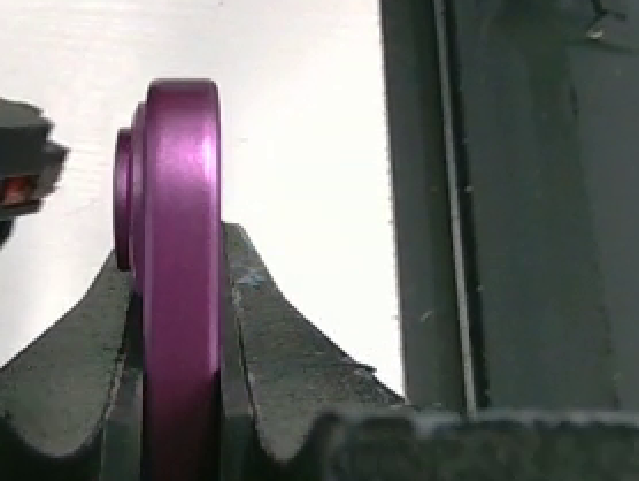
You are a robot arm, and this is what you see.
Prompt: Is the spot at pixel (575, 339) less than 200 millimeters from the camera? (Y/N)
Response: N

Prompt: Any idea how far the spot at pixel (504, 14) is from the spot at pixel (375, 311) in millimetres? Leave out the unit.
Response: 176

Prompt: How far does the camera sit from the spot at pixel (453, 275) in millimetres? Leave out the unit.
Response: 443

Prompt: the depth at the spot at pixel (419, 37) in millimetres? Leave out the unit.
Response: 471

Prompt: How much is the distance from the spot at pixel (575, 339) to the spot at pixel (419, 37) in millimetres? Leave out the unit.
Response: 166

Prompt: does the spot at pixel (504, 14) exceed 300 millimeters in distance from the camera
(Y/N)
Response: Y

